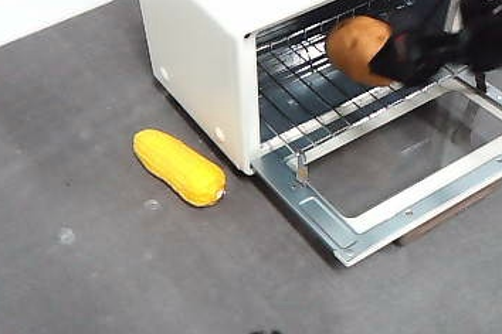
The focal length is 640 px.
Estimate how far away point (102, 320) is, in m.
0.588
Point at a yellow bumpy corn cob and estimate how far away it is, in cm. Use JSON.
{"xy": [194, 179], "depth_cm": 64.4}
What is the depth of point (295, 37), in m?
0.784
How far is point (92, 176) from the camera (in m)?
0.701
